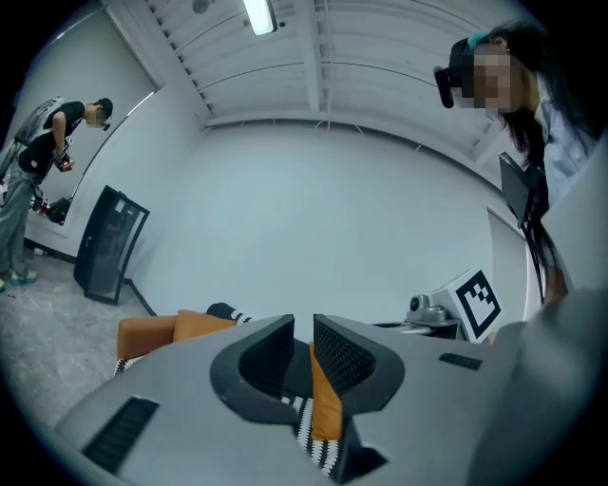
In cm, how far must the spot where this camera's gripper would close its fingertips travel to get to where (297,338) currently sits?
93.4

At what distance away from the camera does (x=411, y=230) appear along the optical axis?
3.244 ft

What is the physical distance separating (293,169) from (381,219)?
0.917 metres

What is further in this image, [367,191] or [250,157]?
[250,157]

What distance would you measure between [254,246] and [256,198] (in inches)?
17.74

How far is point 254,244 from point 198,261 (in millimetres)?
577

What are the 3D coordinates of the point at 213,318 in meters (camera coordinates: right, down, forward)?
(-0.559, 0.455, 0.743)

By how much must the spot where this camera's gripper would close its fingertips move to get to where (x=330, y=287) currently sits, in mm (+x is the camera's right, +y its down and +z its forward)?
(169, 235, 837)

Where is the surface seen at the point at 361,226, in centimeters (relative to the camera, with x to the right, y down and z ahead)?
(43.7, -14.1, 104.6)

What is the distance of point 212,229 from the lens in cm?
119.2

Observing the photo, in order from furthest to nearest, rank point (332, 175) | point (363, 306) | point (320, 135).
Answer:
point (320, 135) → point (332, 175) → point (363, 306)

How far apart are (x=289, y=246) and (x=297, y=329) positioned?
0.591 m

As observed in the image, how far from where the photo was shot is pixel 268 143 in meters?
1.450

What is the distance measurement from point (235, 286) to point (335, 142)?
168.1 centimetres

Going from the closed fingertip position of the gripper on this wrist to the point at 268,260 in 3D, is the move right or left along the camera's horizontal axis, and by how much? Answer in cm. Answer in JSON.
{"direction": "left", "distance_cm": 27.3}

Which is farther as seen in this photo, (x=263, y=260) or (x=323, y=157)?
(x=323, y=157)

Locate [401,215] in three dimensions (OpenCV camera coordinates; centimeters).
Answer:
(79.2, -23.6, 103.0)

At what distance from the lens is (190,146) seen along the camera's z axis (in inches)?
66.24

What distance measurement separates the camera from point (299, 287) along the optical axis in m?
0.966

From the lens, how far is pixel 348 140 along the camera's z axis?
132.2 cm

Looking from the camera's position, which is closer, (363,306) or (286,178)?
(363,306)

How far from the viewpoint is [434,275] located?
87.4 centimetres

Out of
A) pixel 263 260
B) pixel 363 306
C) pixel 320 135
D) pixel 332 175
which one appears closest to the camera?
pixel 363 306

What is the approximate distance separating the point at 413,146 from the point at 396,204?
0.921 meters

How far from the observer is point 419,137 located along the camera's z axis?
3.406ft

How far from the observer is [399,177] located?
3.694 ft

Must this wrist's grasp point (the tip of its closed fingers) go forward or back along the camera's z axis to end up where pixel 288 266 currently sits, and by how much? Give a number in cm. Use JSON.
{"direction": "forward", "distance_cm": 90.8}
